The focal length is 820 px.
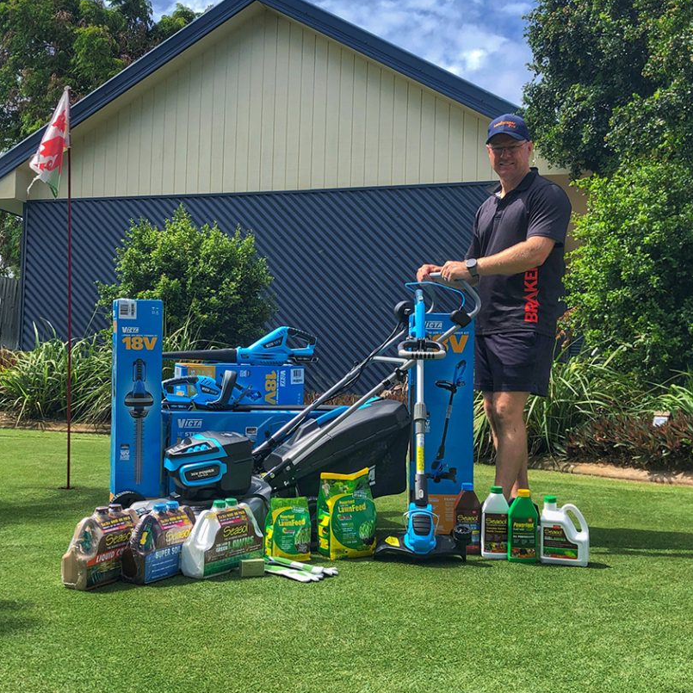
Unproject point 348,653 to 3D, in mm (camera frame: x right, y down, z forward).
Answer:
(5, 894, 2355)

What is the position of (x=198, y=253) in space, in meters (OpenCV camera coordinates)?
(-1.90, -1.19, 10.53)

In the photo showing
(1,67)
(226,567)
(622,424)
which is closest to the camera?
(226,567)

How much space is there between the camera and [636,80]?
10780mm

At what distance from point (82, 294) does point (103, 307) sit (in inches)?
37.6

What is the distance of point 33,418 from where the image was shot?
9770 mm

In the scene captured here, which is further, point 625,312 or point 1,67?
point 1,67

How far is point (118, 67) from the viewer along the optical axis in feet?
68.7

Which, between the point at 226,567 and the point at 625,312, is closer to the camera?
the point at 226,567

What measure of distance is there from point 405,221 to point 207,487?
9.14 m

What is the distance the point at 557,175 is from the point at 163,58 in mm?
6344

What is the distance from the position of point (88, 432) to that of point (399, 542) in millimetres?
6596

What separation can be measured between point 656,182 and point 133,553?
7801 mm

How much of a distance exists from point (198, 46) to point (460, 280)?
10.5 metres

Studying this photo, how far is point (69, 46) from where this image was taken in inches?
880

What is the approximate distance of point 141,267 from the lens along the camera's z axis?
10486 mm

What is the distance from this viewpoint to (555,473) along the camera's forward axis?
7.44m

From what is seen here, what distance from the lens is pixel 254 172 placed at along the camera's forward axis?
1320 centimetres

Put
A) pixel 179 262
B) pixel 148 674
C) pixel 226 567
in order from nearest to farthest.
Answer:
pixel 148 674 → pixel 226 567 → pixel 179 262

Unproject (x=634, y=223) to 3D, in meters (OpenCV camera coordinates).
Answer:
(3.02, -1.29, 8.82)

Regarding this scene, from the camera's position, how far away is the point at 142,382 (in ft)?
14.3

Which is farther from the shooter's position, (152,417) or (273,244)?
(273,244)

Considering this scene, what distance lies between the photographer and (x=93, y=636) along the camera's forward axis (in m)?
2.44
